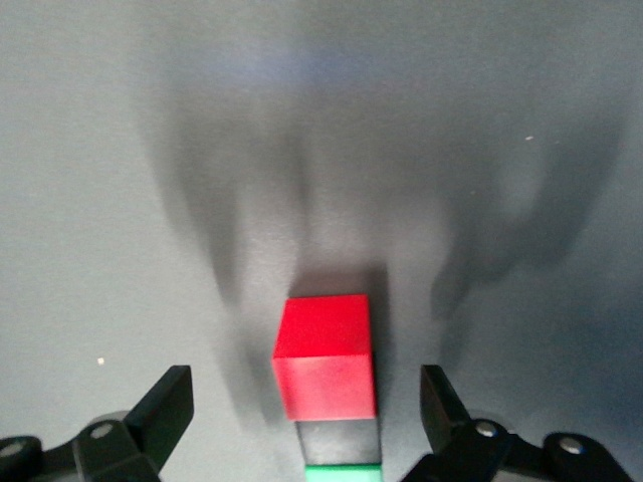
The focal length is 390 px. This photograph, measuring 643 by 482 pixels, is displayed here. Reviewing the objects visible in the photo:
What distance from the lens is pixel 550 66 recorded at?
119 millimetres

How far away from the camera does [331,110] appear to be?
0.424ft

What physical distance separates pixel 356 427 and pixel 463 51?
0.558 feet

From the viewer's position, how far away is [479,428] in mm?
104

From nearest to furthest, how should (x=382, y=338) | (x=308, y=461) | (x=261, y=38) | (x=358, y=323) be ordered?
(x=261, y=38)
(x=358, y=323)
(x=382, y=338)
(x=308, y=461)

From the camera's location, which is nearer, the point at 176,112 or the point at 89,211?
the point at 176,112

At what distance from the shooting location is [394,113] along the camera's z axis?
12.9 cm

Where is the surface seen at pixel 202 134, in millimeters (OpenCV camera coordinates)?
(-42, -38, 135)

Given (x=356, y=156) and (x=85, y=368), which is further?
(x=85, y=368)

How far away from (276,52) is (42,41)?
76 millimetres

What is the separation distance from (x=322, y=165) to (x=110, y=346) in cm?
13.7

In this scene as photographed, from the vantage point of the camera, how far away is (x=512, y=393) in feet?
0.613

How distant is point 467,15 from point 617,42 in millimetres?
46

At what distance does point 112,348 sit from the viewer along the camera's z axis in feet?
0.613

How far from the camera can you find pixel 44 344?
0.618ft

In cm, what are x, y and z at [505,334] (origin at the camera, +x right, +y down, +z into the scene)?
(8.0, 4.1, 17.0)

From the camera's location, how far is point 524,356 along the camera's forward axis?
175mm

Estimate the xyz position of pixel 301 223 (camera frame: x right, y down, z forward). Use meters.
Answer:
(-0.009, -0.007, 0.150)

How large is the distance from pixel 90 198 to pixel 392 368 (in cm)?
14.8

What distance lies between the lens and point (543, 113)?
126 millimetres

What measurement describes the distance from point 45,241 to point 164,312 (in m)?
0.056

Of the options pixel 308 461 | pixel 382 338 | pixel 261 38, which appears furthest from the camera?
pixel 308 461

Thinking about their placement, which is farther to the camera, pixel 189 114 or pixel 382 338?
pixel 382 338
